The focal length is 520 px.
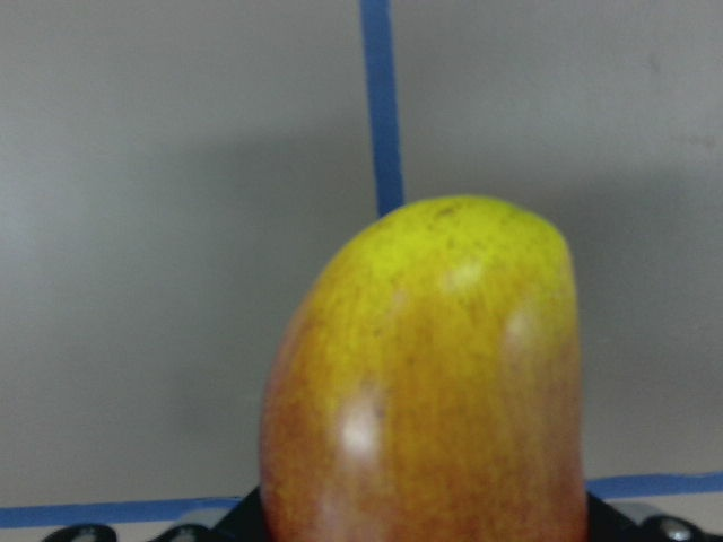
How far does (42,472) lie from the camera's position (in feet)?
0.713

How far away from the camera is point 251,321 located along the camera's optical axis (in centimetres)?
20.1

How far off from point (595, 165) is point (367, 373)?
0.401ft

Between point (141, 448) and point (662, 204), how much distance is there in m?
0.220

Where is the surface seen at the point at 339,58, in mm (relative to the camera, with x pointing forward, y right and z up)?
(179, -9, 74)

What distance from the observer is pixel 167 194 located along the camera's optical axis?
0.628 ft

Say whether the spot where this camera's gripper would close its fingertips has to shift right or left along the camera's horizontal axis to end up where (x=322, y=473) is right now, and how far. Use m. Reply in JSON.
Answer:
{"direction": "left", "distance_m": 0.021}

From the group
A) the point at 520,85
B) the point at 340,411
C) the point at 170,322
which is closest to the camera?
the point at 340,411

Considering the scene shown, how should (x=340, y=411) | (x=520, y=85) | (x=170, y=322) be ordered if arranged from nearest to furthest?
(x=340, y=411), (x=520, y=85), (x=170, y=322)

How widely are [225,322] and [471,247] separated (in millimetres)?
112

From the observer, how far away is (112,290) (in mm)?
200

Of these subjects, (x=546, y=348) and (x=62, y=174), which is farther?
(x=62, y=174)

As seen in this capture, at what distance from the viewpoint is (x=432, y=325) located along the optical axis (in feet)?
0.380

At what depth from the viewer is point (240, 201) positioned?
0.627ft

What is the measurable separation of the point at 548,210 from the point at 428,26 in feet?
0.249

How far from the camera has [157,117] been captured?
0.186 metres

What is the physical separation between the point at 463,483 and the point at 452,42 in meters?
0.140

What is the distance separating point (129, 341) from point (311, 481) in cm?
12.4

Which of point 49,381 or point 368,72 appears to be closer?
point 368,72

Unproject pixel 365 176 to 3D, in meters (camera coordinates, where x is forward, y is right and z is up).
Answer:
(0.187, 0.000, 0.035)

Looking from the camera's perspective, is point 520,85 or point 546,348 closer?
point 546,348

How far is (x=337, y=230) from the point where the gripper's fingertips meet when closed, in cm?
8.3

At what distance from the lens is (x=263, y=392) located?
0.678 ft

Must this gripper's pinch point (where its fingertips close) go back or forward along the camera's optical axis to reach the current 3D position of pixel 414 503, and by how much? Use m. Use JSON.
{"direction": "back", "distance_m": 0.055}

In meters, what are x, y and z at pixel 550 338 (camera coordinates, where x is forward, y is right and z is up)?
(0.127, 0.045, -0.016)

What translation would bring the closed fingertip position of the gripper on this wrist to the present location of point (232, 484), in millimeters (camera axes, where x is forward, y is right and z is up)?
(55, -67, -30)

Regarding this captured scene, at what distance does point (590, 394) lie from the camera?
20.1cm
